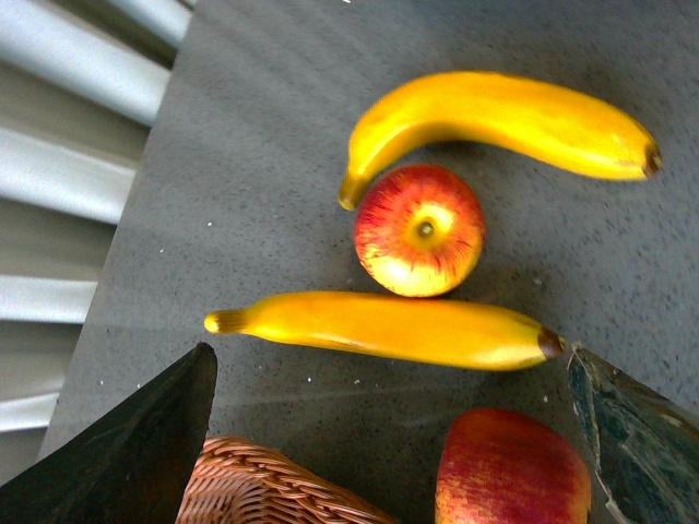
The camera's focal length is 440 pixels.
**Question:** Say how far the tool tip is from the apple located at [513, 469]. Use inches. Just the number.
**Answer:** 4.5

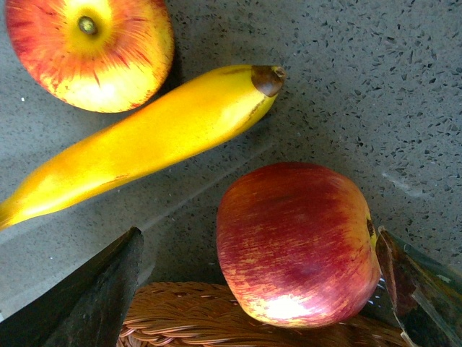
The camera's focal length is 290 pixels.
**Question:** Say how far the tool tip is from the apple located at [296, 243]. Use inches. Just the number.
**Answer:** 0.6

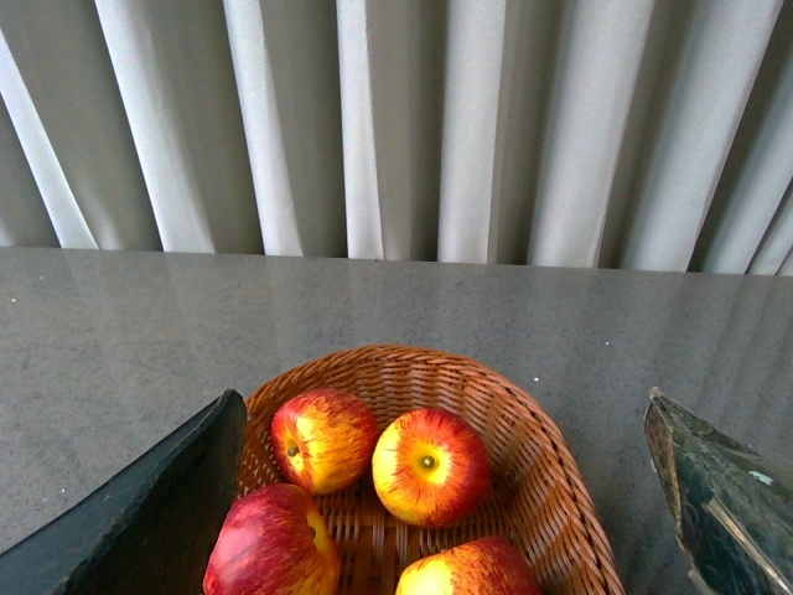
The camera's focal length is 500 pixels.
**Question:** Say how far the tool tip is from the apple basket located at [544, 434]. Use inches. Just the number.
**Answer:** 9.5

